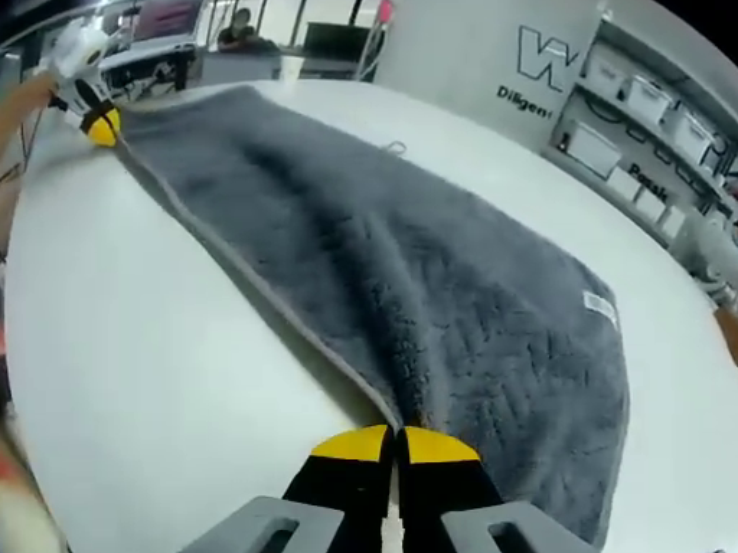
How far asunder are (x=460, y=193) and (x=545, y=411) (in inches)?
10.15

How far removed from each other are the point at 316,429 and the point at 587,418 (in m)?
0.167

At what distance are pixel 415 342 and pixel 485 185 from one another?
0.351 m

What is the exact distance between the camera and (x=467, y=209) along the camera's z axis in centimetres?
30.5

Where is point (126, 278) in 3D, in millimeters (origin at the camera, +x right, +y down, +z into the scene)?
(-161, -1, 155)

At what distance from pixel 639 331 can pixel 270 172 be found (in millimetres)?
450

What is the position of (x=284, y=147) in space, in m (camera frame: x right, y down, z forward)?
(-0.096, -0.146, 0.314)

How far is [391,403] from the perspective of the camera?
139 mm

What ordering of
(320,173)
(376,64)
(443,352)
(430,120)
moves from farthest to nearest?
(376,64), (430,120), (320,173), (443,352)

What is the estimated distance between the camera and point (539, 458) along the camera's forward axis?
123 mm

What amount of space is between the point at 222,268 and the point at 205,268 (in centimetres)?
1.2

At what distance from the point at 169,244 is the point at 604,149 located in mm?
2383

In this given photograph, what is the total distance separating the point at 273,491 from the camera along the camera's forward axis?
0.098 m

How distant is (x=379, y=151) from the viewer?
0.367 meters

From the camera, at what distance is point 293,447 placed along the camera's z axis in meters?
0.116

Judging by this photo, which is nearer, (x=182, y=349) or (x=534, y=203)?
(x=182, y=349)

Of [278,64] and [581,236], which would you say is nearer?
[581,236]

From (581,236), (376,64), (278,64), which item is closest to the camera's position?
(581,236)

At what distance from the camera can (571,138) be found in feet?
5.443

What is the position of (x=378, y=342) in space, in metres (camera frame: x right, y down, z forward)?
(0.005, 0.035, 0.162)

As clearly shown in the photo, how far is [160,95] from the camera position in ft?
1.732

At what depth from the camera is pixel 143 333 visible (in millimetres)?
133

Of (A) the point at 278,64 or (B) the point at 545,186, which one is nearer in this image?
(B) the point at 545,186
